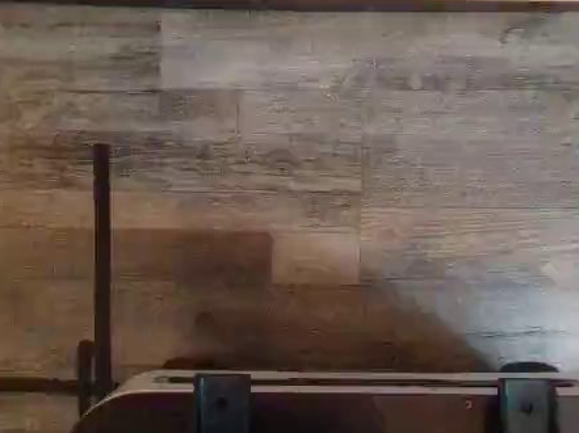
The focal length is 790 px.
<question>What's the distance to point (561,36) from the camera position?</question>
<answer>Around 95.0 centimetres.</answer>
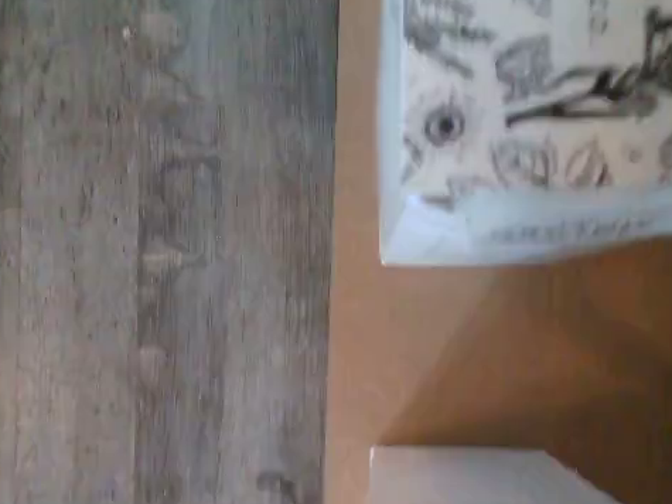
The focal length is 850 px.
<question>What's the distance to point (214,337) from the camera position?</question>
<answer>Around 39.7 centimetres.</answer>
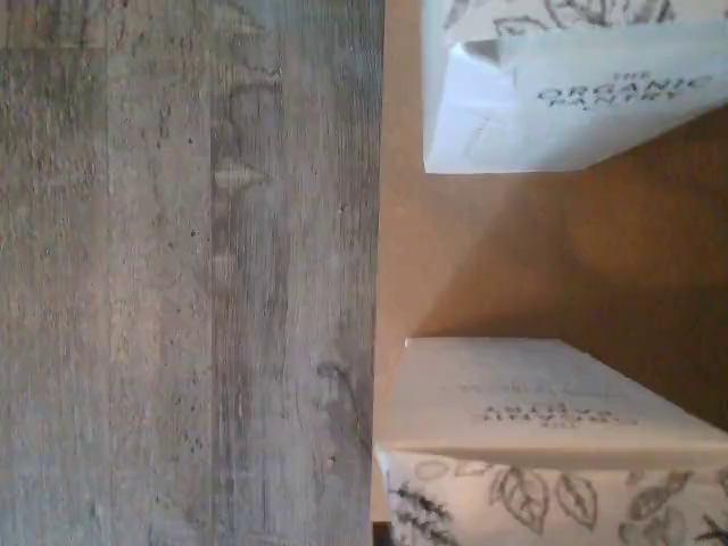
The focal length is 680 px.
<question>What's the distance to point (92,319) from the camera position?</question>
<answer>Around 37.2 centimetres.</answer>
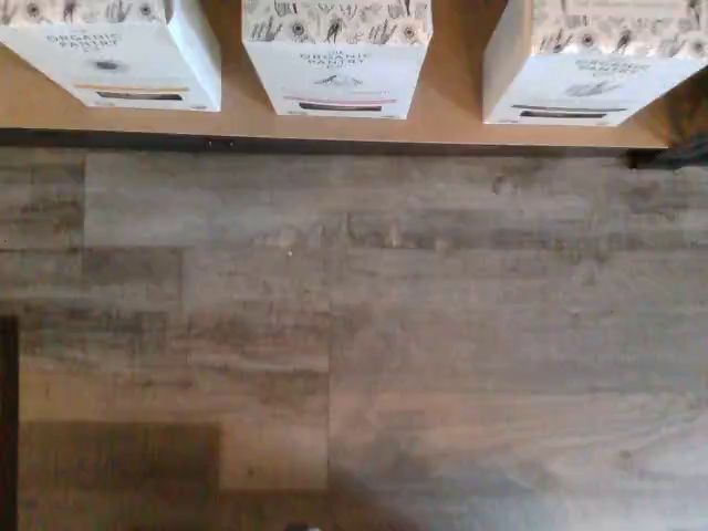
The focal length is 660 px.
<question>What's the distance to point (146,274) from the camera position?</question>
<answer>Around 67.2 centimetres.</answer>
